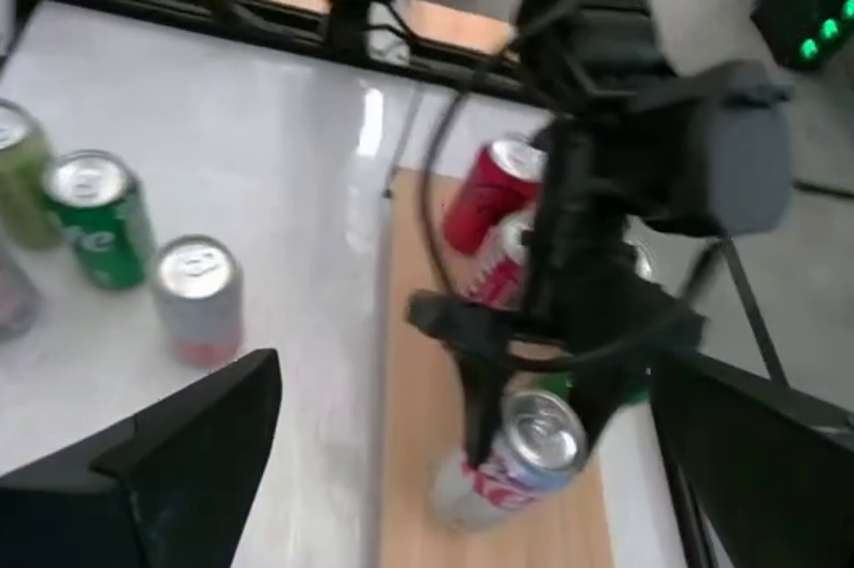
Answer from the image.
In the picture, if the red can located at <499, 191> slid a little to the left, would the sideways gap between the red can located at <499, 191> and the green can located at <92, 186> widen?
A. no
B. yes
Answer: A.
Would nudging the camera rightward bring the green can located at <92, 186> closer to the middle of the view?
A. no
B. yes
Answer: A.
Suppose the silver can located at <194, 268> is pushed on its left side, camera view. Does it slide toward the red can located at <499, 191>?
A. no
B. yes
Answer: B.
